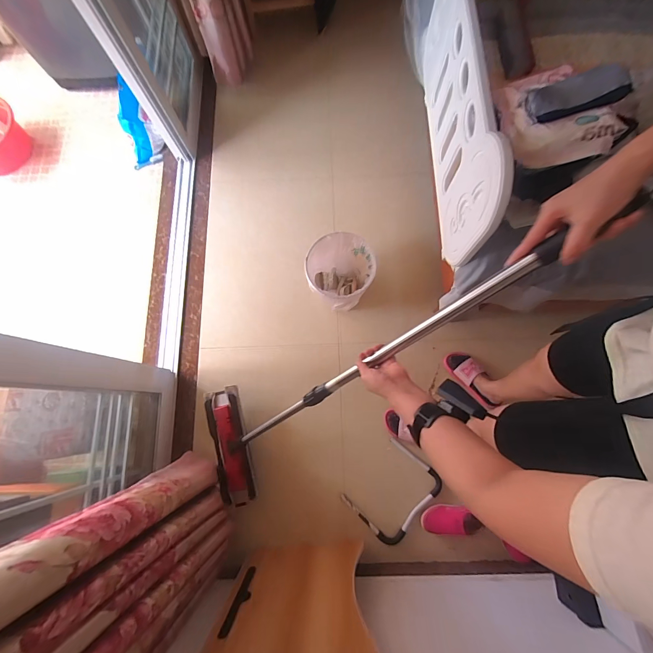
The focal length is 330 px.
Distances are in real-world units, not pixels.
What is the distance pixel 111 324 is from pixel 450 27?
7.229ft

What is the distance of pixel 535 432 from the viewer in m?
0.678

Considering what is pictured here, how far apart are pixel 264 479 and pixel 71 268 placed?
5.418 ft

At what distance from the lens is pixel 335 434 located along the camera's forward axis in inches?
51.32

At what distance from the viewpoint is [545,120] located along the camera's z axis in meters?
0.727

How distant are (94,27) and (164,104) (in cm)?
31.6

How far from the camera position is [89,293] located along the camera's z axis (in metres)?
1.942

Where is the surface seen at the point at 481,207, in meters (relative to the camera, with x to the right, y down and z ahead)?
(0.363, -0.277, 0.772)

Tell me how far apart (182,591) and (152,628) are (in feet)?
0.527

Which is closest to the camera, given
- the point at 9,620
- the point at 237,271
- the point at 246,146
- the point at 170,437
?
the point at 9,620

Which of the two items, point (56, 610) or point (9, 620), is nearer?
point (9, 620)

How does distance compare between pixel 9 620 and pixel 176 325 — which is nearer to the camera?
pixel 9 620

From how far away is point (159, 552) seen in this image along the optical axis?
73.4cm

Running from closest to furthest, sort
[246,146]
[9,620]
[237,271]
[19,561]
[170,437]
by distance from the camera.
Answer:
[9,620] → [19,561] → [170,437] → [237,271] → [246,146]

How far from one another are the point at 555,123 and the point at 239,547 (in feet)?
4.990

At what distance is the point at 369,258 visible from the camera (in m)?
1.213

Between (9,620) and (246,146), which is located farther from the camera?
(246,146)

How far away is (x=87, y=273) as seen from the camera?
191.1 centimetres

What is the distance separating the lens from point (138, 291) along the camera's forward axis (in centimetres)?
202.3

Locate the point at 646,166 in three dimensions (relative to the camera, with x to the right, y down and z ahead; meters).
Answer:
(0.335, -0.168, 0.346)

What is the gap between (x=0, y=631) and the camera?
16.27 inches

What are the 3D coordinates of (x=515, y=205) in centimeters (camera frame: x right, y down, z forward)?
(45.0, -28.9, 78.9)

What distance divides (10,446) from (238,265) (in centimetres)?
101.1
